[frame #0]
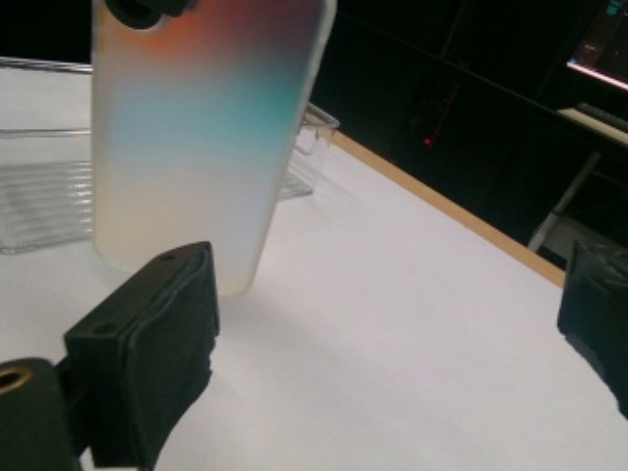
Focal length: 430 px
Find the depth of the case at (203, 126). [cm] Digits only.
16.9

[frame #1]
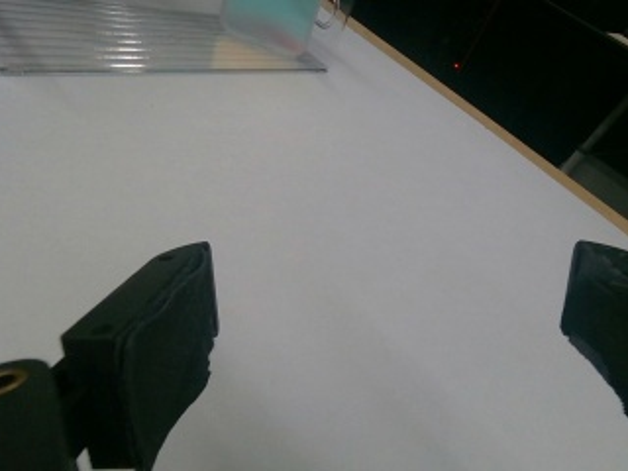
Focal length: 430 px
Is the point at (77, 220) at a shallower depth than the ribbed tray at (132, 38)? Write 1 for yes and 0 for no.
1

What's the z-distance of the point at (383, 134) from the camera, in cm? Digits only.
33.8

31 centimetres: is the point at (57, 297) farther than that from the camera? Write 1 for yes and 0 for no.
0

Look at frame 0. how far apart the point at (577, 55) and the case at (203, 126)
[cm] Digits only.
156.7

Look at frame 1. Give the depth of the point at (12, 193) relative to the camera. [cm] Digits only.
18.5

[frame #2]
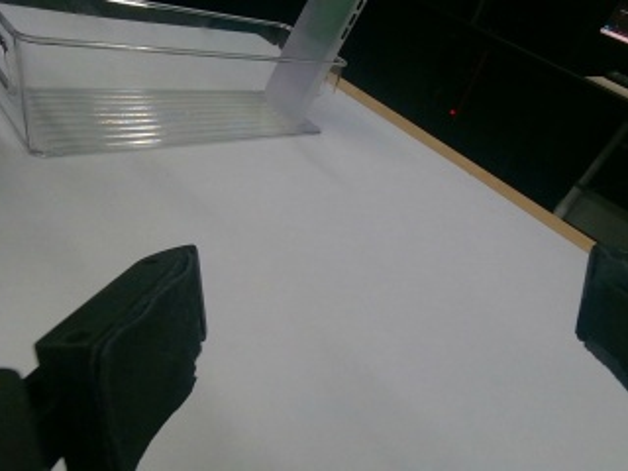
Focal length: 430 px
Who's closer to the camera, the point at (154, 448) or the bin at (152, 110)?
point at (154, 448)

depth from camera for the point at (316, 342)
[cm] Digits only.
22.5

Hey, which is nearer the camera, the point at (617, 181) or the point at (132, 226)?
point at (132, 226)

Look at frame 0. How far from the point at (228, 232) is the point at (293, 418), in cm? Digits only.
9.7

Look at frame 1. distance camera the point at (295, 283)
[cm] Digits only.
19.9

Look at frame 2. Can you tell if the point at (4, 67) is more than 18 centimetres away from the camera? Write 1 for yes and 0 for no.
1

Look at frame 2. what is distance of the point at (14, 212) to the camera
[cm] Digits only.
23.8

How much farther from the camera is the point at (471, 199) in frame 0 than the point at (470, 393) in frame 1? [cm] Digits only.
158.6

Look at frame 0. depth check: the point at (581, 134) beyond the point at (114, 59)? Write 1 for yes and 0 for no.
1

